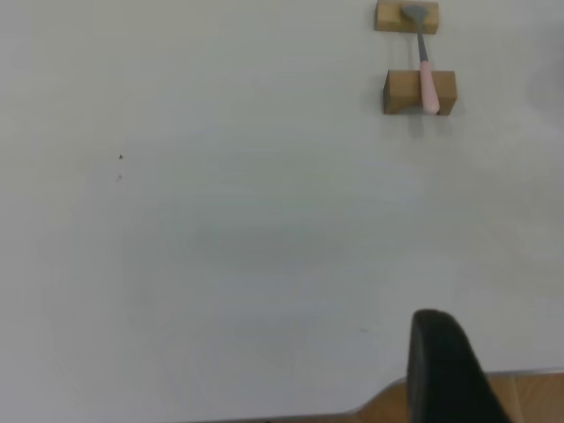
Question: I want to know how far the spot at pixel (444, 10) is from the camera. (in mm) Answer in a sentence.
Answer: Along the camera's viewing axis, the spot at pixel (444, 10) is 606 mm out.

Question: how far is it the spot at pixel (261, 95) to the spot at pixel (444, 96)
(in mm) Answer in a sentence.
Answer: In the real scene, the spot at pixel (261, 95) and the spot at pixel (444, 96) are separated by 166 mm, point to point.

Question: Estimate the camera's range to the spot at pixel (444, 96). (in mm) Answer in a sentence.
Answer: The spot at pixel (444, 96) lies at roughly 513 mm from the camera.

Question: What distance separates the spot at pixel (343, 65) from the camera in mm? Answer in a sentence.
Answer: As far as I can tell, the spot at pixel (343, 65) is 578 mm from the camera.

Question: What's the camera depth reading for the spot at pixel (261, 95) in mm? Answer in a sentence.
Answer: Measured from the camera, the spot at pixel (261, 95) is 564 mm away.

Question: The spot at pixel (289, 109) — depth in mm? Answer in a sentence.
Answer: From where the picture was taken, the spot at pixel (289, 109) is about 556 mm away.

